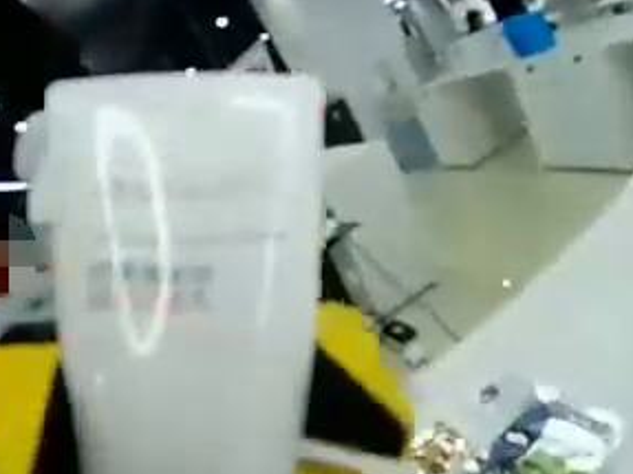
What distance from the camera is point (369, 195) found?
205.7 centimetres

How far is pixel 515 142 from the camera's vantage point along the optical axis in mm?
3635

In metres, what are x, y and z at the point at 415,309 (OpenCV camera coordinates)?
(0.481, 0.333, 2.147)

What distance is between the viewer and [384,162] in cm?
207.1

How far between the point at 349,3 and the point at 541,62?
246.7 centimetres

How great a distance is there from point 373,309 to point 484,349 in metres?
1.660

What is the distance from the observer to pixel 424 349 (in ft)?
6.028

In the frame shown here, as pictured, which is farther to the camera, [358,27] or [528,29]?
[358,27]

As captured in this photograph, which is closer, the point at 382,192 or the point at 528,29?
the point at 382,192

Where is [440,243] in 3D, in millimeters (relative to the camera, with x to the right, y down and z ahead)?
(736, 33, 2666)

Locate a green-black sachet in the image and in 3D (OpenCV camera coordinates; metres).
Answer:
[528,468], at (0.200, 0.192, 0.339)

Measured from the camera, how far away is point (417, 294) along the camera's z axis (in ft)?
7.382

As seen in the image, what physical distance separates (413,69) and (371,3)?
0.975m

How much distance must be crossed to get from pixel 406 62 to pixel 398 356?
9.835 feet

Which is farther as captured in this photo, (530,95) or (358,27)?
(358,27)

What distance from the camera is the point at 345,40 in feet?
14.026

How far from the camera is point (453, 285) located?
86.19 inches

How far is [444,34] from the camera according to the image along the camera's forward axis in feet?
16.226
